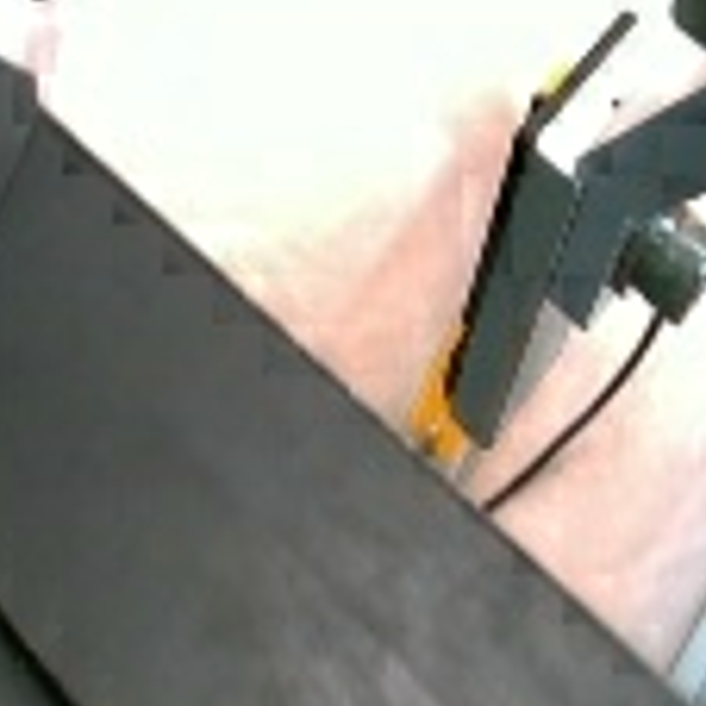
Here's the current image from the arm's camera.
From the camera's viewpoint, is the point at <303, 671> closer in than the point at <240, 359>? (Y/N)
=> Y
Camera-wise, the point at <390, 690> or the point at <259, 21>, which is closer?
=> point at <390, 690>
Measured from the camera, is the point at <65, 340> farther than the point at <353, 40>? (Y/N)
=> N
